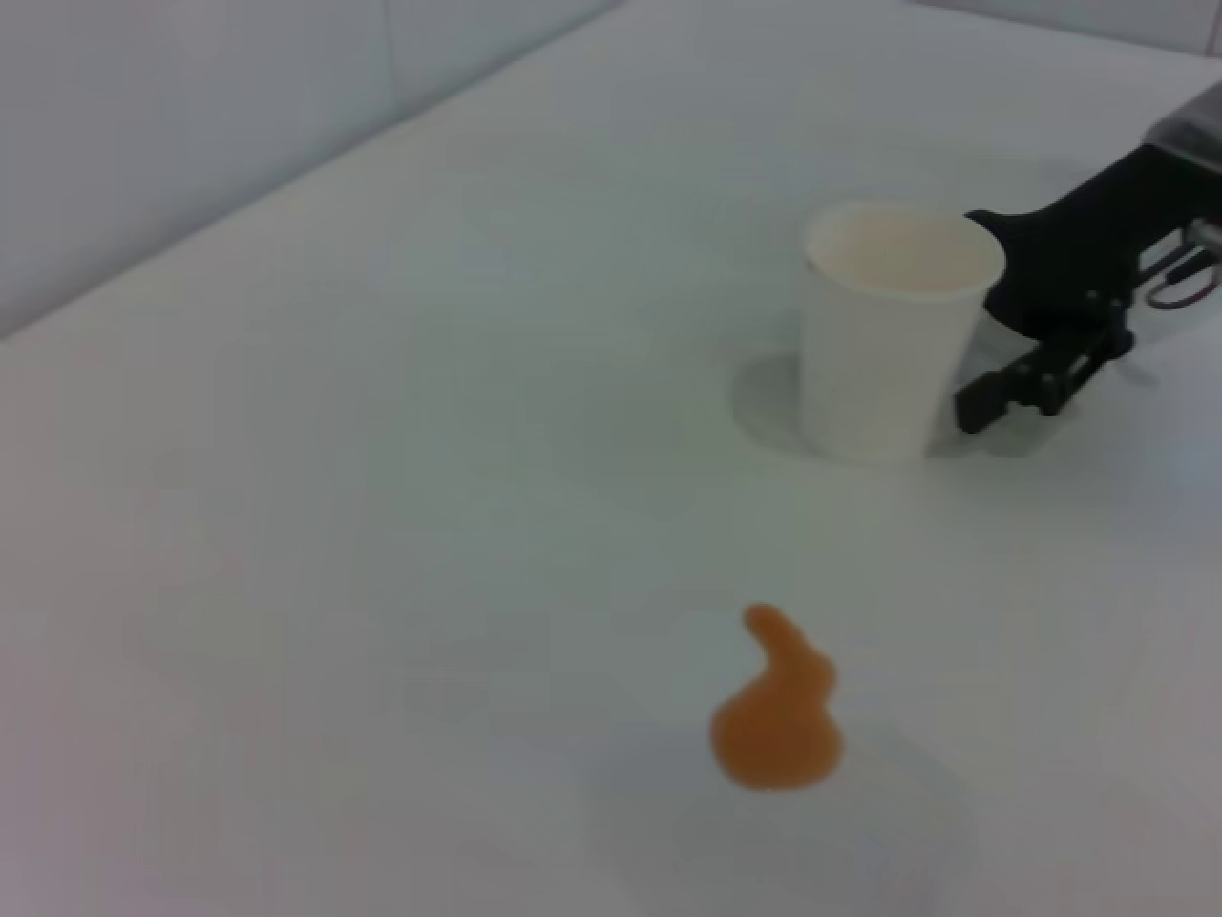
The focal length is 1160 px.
Quick check: width of the cup at (896,331)? Measure in centimetres. Number only.
=> 6.0
